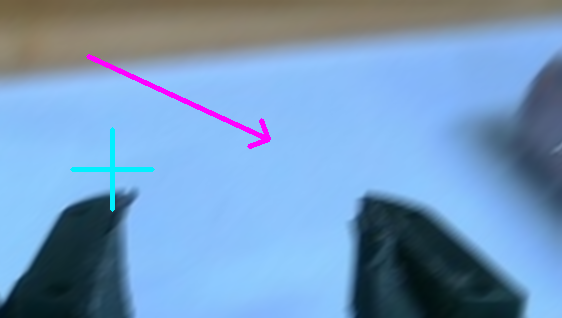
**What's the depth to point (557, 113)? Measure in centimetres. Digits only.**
25.5

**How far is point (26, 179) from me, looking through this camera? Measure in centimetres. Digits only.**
18.2

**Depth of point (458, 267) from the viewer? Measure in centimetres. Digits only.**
8.3

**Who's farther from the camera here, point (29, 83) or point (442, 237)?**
point (29, 83)

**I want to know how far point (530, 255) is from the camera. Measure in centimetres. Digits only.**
24.1

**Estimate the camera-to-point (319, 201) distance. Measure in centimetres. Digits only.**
22.2

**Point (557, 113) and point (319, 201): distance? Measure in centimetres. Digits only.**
10.5

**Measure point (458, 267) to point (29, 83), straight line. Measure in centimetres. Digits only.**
18.0

